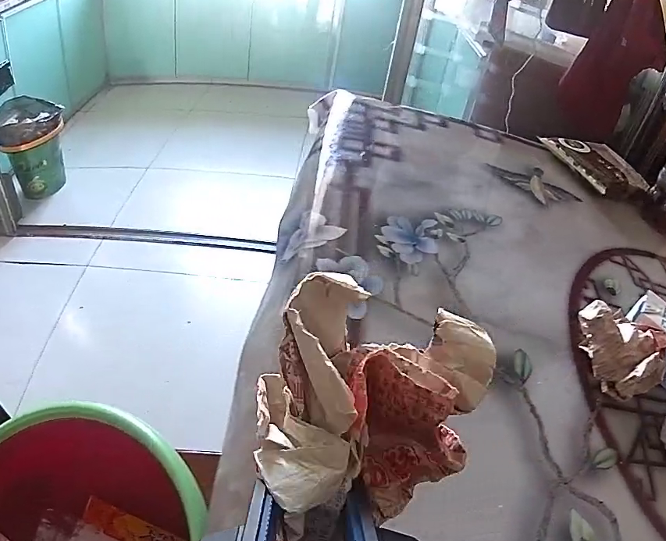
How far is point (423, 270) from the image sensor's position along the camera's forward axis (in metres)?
0.40

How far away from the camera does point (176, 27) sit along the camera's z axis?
226.3 cm

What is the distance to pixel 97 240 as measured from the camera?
147.0 cm

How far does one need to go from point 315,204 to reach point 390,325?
152 millimetres

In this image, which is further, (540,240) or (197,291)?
(197,291)

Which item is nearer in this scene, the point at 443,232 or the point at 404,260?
the point at 404,260

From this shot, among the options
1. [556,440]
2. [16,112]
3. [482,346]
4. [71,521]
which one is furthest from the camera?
[16,112]

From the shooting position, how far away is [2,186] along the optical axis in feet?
4.53

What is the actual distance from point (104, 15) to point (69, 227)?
1.49m

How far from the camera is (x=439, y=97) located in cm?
116.1

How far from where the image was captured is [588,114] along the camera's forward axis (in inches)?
40.37

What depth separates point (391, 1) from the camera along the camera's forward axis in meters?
2.09

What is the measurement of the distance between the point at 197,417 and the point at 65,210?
3.373ft

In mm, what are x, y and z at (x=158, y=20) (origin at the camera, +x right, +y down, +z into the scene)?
(-893, -1405, 2232)

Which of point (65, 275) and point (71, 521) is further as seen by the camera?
point (65, 275)

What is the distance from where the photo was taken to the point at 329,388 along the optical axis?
0.357 feet

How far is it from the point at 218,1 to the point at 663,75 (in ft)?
6.71

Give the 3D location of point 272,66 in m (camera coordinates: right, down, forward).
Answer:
(-0.304, -1.120, 2.429)

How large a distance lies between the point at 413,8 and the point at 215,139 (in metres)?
1.24

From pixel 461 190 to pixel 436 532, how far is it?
36.9 cm

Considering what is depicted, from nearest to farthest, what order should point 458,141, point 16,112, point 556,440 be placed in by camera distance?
point 556,440 < point 458,141 < point 16,112

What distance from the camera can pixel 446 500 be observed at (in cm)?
25.3

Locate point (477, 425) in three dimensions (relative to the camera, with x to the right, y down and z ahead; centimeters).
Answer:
(9.7, 9.9, 29.6)
